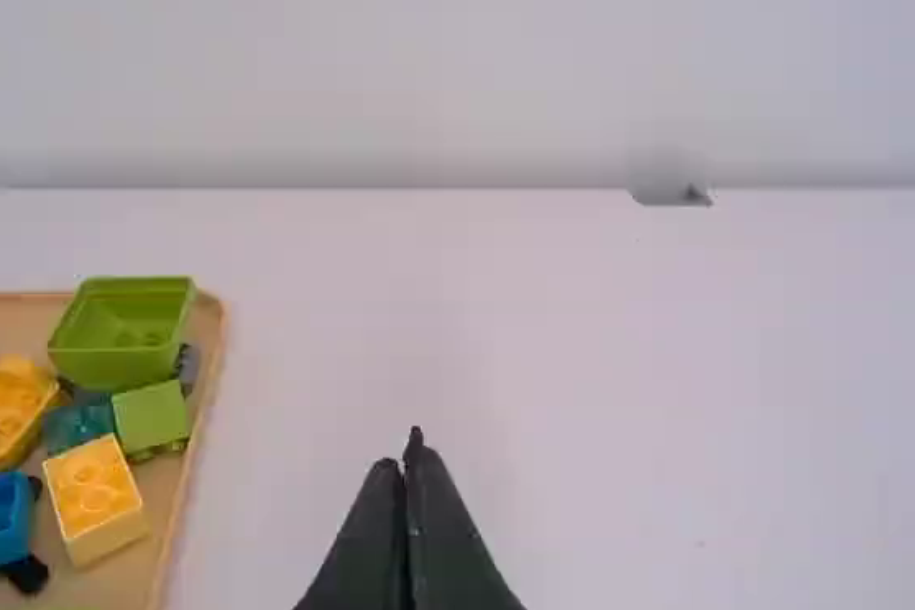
How far is it from the fingertips to the yellow block near (x=94, y=497)? Answer in m. Round it. Reply in plain English.
Estimated at 0.24 m.
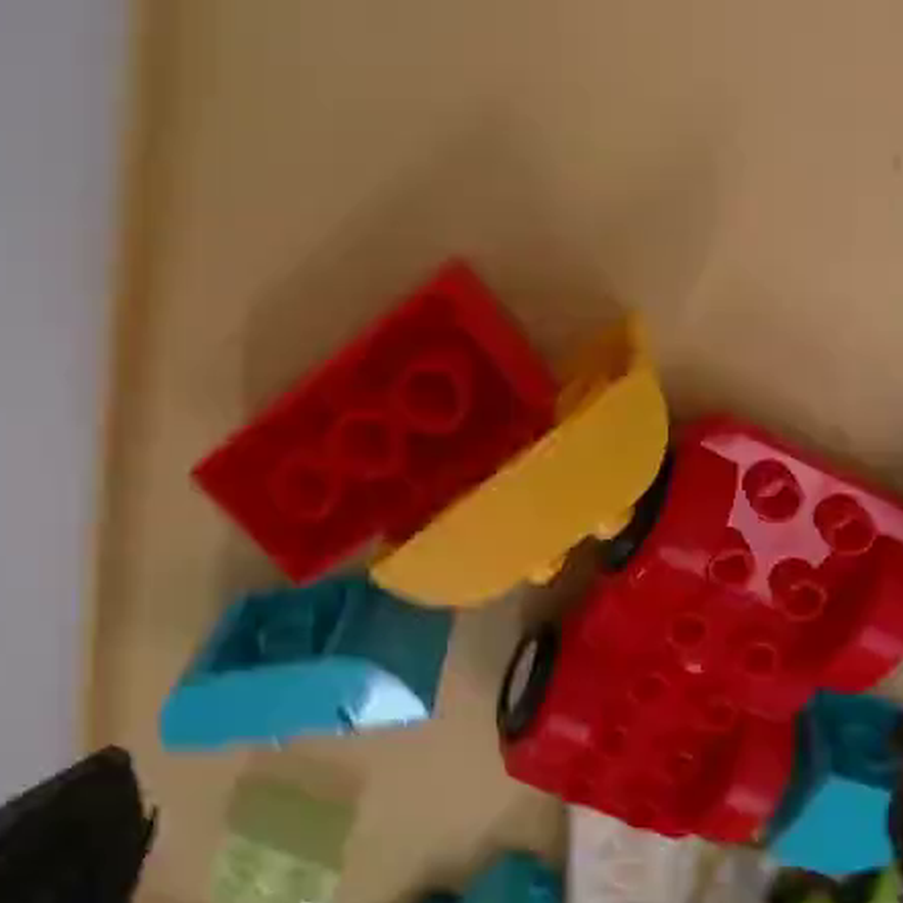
How far is it from the fingertips to the yellow curved block near (x=540, y=481)? Answer in m. Round it. Reply in plain English.
Estimated at 0.06 m.
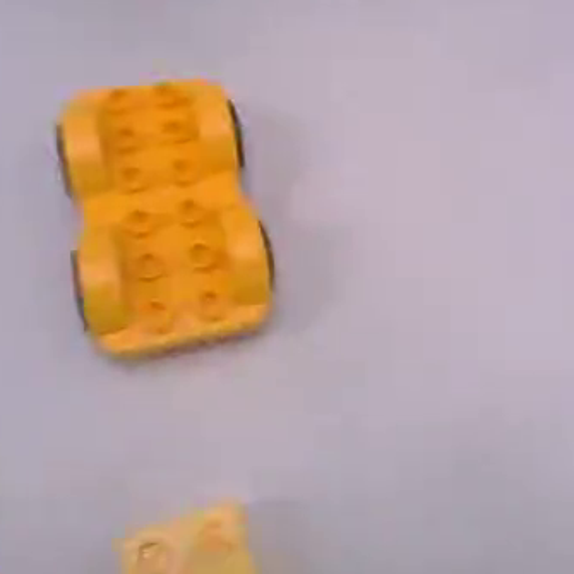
How far is it from the fingertips to the light yellow block near (x=192, y=561)? Answer in m. Round it. Reply in plain English.
Estimated at 0.10 m.
